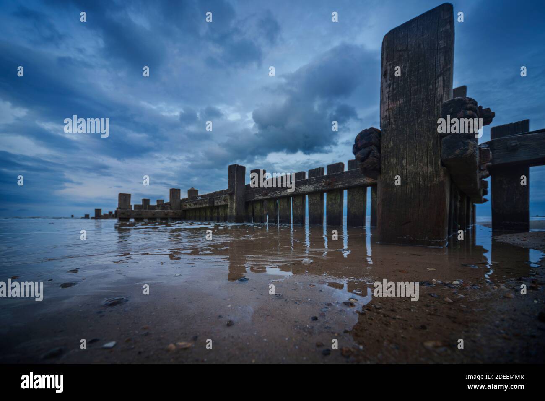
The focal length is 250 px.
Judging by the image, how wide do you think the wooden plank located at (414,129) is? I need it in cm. 31.4
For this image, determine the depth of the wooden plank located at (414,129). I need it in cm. 131.5
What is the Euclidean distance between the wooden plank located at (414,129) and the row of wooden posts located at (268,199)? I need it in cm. 184.3
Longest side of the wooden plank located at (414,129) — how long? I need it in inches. 47.8
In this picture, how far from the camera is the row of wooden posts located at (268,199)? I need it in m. 2.936
